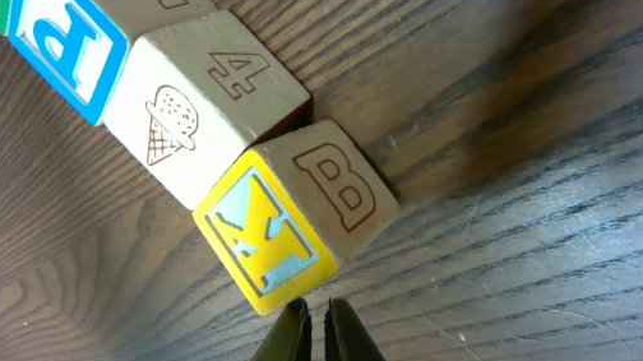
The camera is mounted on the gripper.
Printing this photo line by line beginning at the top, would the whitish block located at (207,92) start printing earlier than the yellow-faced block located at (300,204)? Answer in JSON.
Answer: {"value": "yes"}
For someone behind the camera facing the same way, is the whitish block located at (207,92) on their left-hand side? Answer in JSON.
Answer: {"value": "yes"}
